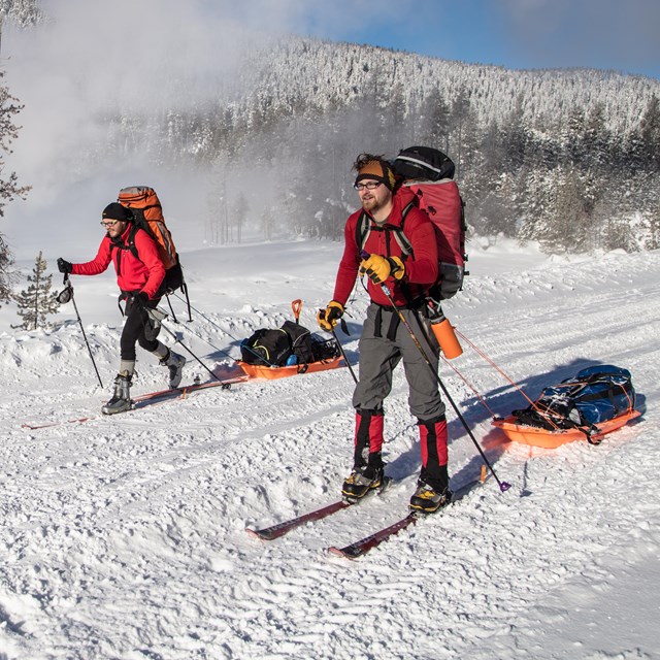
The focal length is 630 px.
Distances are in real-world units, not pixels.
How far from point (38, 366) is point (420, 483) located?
5.78m

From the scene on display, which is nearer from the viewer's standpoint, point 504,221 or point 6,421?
point 6,421

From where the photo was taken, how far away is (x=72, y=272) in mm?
6562

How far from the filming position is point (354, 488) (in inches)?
165

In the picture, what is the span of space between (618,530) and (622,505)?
15.9 inches

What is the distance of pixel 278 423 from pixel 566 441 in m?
2.60

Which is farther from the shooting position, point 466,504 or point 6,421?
point 6,421

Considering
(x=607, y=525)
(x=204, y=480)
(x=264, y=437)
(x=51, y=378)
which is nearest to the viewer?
(x=607, y=525)

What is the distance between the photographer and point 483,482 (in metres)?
4.46

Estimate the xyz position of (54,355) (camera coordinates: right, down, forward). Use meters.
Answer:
(-3.58, 0.33, 8.17)

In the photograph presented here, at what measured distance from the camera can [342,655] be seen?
2590mm

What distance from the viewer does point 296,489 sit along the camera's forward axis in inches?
174

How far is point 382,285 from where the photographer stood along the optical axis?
3.95 meters

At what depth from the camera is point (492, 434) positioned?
5719mm

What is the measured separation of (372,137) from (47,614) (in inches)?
3000

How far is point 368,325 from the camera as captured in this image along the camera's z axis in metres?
4.27

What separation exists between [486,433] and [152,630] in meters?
3.72

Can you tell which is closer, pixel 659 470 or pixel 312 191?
pixel 659 470

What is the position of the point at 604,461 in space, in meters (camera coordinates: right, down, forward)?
(2.12, 1.01, 4.84)

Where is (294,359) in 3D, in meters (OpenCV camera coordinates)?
(-0.45, 0.38, 8.03)

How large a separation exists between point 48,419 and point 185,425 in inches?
55.7

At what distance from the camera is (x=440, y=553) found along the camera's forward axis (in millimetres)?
3479

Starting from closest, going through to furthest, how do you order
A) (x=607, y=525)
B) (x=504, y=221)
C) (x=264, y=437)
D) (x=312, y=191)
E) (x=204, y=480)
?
(x=607, y=525) → (x=204, y=480) → (x=264, y=437) → (x=504, y=221) → (x=312, y=191)
